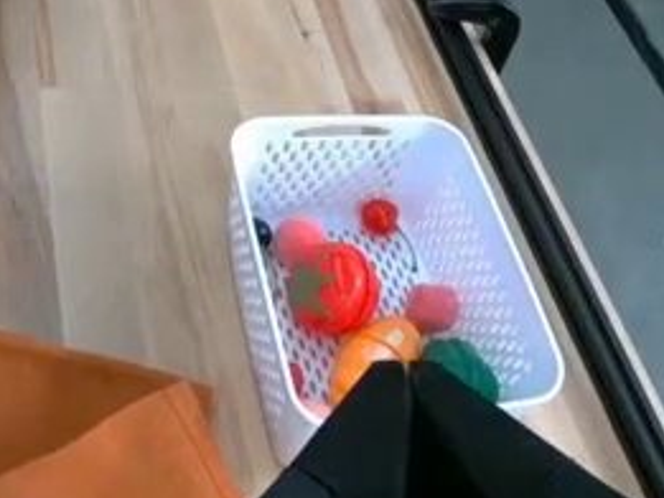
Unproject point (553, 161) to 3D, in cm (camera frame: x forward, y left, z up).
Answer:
(194.7, -52.0, 20.6)

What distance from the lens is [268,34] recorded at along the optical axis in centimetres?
64.7

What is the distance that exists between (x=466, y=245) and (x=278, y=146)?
0.416 ft

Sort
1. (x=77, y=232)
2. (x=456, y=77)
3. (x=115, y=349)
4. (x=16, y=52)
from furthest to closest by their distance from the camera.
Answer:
(x=456, y=77)
(x=16, y=52)
(x=77, y=232)
(x=115, y=349)

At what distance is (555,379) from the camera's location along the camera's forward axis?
416 mm

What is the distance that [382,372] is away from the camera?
0.103 m

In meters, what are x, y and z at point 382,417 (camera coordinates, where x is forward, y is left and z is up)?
(0.087, -0.005, -0.018)

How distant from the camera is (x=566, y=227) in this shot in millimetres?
585

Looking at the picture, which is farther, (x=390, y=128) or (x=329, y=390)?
(x=390, y=128)

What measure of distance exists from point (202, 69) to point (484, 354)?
0.294 m

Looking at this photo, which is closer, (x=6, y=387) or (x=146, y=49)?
(x=6, y=387)

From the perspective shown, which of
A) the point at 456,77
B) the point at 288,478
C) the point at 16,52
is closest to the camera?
the point at 288,478

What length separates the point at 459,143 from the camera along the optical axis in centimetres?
50.2

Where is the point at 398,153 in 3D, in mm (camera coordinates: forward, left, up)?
(524, -42, 60)

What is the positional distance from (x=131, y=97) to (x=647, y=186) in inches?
65.91

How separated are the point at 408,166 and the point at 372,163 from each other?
0.075 feet

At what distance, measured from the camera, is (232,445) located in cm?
44.5

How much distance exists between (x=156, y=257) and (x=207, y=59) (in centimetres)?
18.4

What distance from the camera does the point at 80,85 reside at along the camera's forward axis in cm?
56.7

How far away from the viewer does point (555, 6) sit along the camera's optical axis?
233.8cm

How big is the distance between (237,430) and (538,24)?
204.3 cm

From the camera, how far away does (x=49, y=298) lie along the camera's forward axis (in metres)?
0.469

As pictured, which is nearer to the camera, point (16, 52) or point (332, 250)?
point (332, 250)
